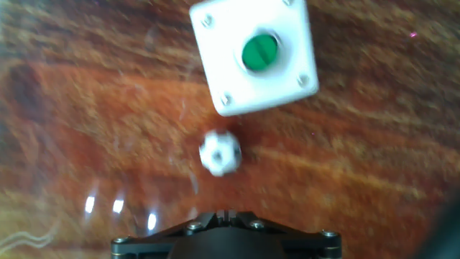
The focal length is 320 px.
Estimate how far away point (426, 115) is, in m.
0.287
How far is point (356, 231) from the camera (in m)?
0.311
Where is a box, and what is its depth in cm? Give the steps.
Location: (253, 55)
Edges: (202, 61), (311, 43)
Span in the image = √((311 - 202)² + (61 - 43)²) = 110 px
True span ≈ 6.6 cm
Depth = focal length · true span / span in the image = 320 · 6.6 / 110 = 19.2 cm
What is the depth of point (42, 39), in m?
0.256
